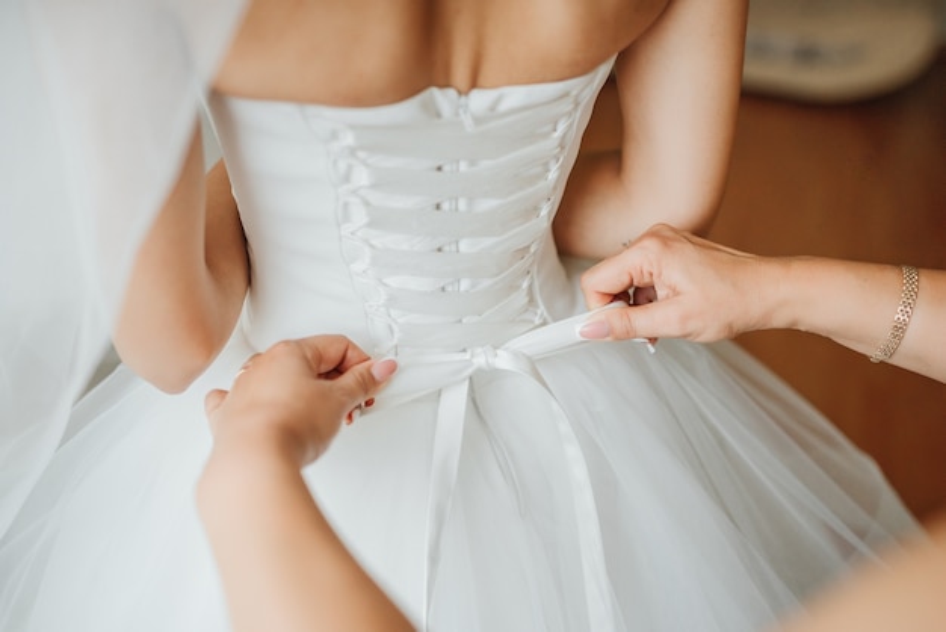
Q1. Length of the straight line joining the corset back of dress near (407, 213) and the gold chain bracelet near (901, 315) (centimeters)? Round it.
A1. 39 centimeters

